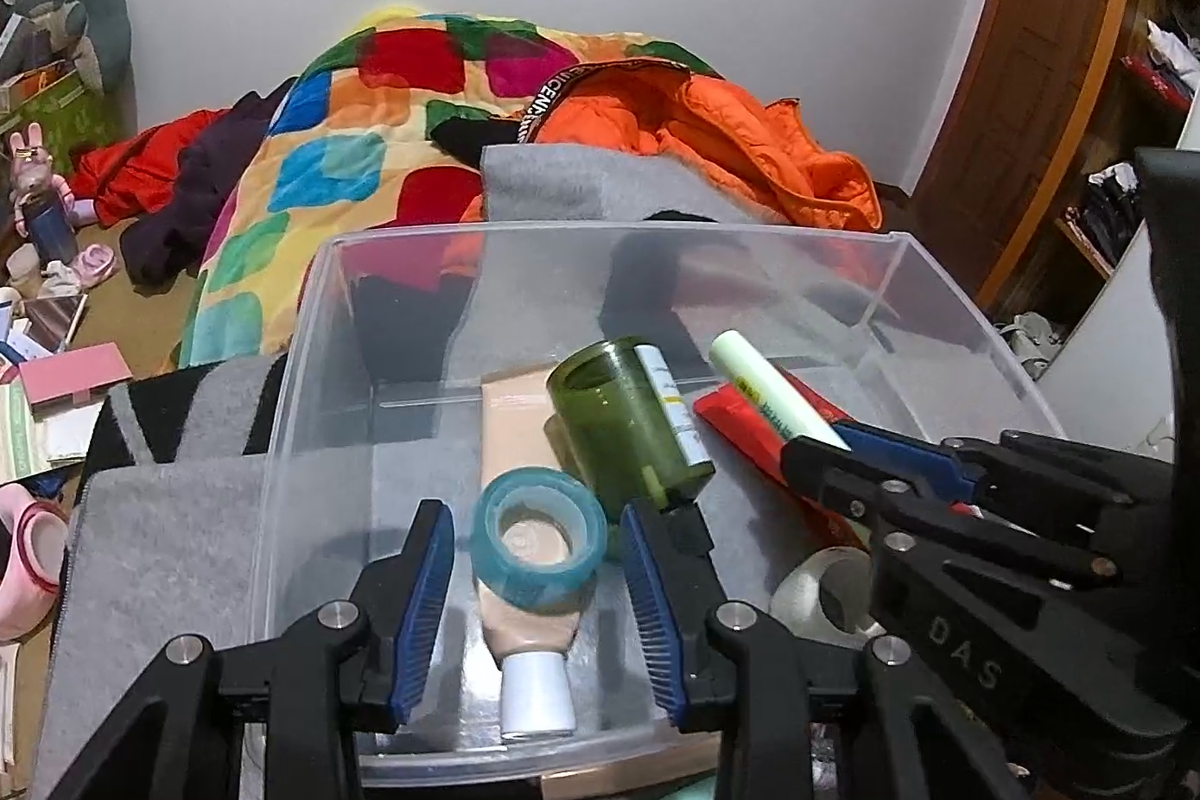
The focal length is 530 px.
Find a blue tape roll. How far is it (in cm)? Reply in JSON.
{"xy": [531, 492], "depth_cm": 15.0}
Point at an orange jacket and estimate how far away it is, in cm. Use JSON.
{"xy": [747, 148], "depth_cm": 40.4}
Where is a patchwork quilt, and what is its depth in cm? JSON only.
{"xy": [345, 160], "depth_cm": 53.0}
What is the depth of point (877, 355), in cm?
23.2
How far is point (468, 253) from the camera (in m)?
0.18
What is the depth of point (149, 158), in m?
0.76
